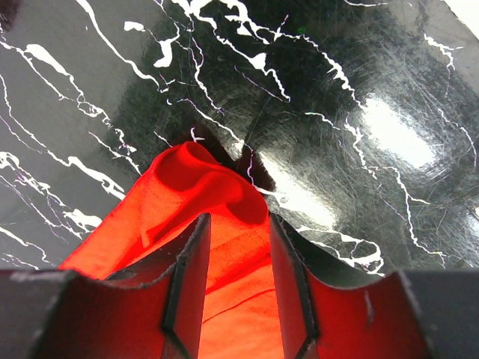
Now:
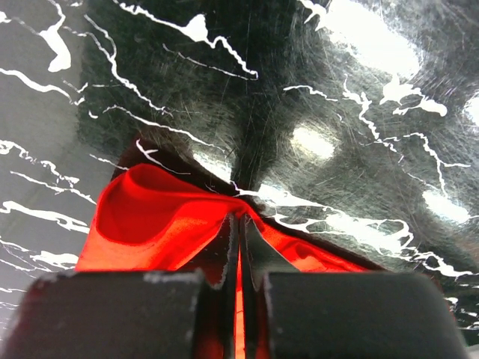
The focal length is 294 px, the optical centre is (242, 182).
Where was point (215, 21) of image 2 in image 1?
[272, 59]
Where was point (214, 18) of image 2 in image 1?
[271, 57]
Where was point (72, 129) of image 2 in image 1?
[149, 109]
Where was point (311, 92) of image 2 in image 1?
[323, 119]
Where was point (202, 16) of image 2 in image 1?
[264, 54]
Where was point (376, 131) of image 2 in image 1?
[363, 159]
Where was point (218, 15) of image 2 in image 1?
[274, 56]
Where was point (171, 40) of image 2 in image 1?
[240, 64]
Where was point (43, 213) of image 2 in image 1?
[94, 173]
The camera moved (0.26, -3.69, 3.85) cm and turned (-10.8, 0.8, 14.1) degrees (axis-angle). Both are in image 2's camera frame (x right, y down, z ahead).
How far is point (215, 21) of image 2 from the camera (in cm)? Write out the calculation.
Same point in image 1: (272, 59)
Lens distortion: small
Without the rotation = (272, 59) rotated by (10.8, -0.8, -14.1) degrees = (229, -16)
Disparity in y = -16 - 21 = -37 px
Pixels from centre = -16 - 182 = -198 px
Depth = (focal length × move down - pixels from centre × move ahead) / disparity = (294 × (-3.69) - (-198) × 3.85) / (-37) = (-1084.86 - (-762.3)) / (-37) = -322.56 / (-37) = 8.7 cm
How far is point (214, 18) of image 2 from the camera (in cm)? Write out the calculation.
Same point in image 1: (271, 57)
Lens distortion: small
Without the rotation = (271, 57) rotated by (10.8, -0.8, -14.1) degrees = (228, -18)
Disparity in y = -18 - 18 = -36 px
Pixels from centre = -18 - 182 = -200 px
Depth = (focal length × move down - pixels from centre × move ahead) / disparity = (294 × (-3.69) - (-200) × 3.85) / (-36) = (-1084.86 - (-770)) / (-36) = -314.86 / (-36) = 8.7 cm
